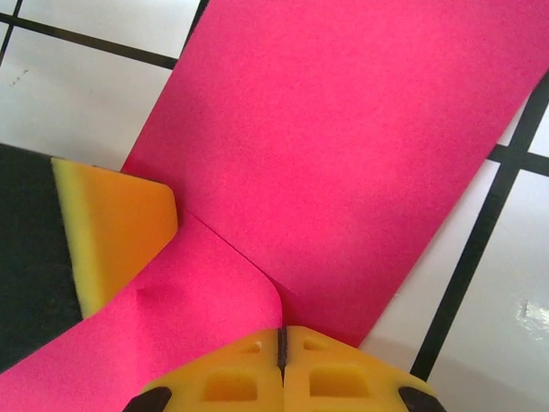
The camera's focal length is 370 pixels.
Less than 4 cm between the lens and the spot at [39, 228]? No.
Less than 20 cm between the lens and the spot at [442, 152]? Yes.
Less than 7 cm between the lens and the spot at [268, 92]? No.
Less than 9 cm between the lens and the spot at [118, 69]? No.
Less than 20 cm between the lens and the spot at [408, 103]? Yes.
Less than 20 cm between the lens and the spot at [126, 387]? Yes.
